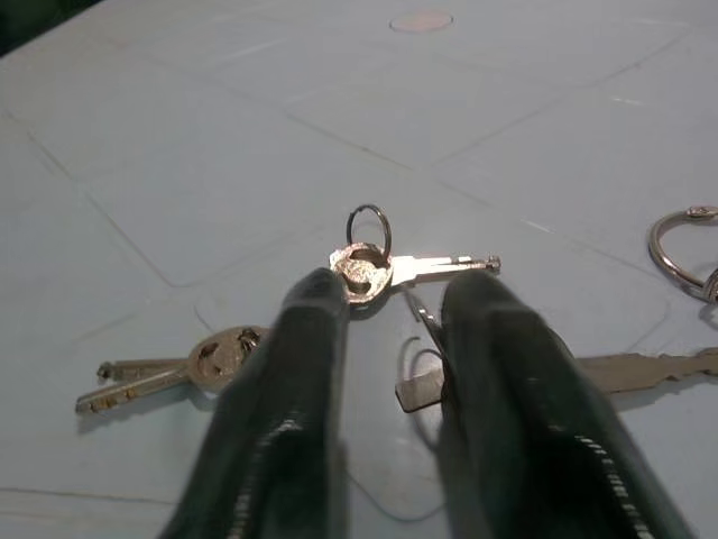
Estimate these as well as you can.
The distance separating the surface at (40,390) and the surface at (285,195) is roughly 105 mm.
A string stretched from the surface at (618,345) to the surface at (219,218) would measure 143 mm.
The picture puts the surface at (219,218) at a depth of 181 mm.
